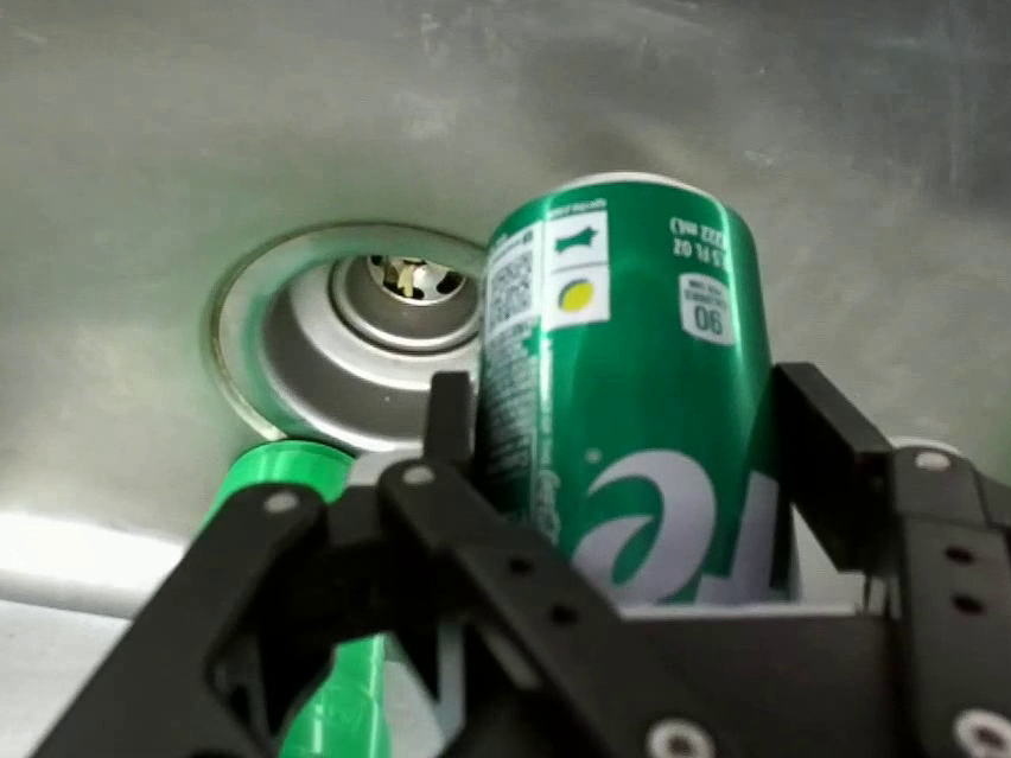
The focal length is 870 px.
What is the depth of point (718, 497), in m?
0.133
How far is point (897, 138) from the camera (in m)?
0.199
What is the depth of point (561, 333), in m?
0.146
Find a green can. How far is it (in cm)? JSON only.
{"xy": [638, 318], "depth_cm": 14.3}
